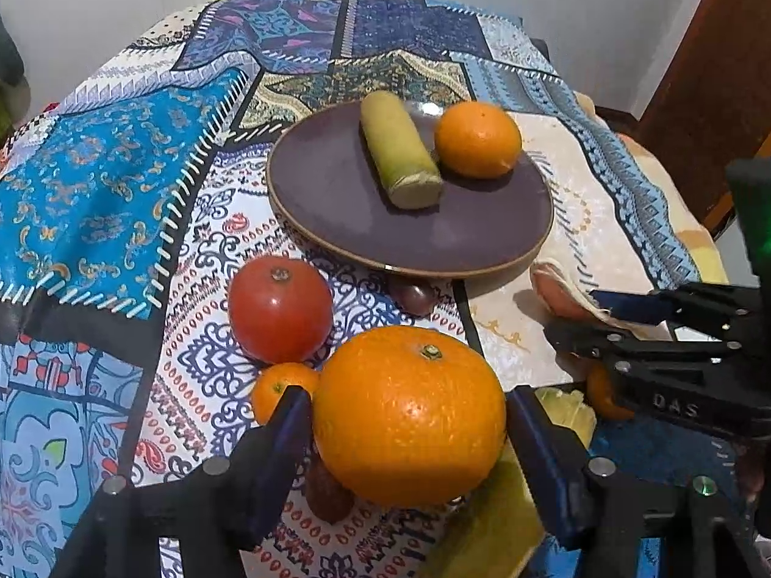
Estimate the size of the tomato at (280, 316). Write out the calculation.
Physical size ≈ 4.5 cm
Endpoints: (280, 256), (280, 362)
Apparent size = 362 - 256 = 106 px
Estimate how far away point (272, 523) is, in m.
0.071
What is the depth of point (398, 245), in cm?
20.9
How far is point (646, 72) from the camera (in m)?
1.561
